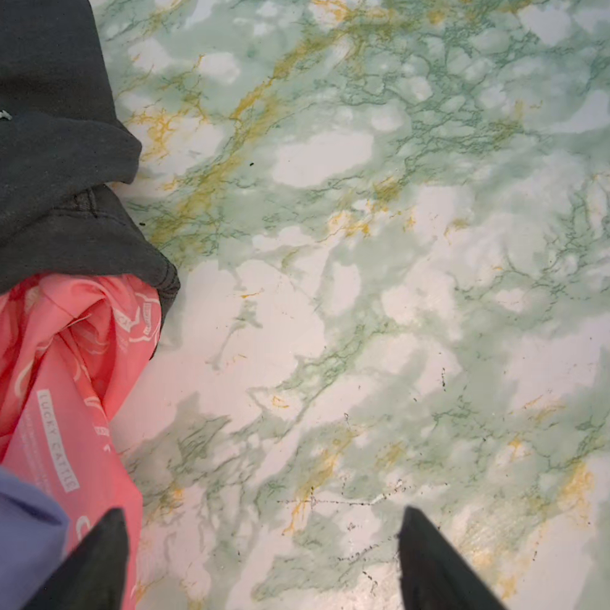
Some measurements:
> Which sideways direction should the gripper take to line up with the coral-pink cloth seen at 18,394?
left
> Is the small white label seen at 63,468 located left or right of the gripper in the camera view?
left
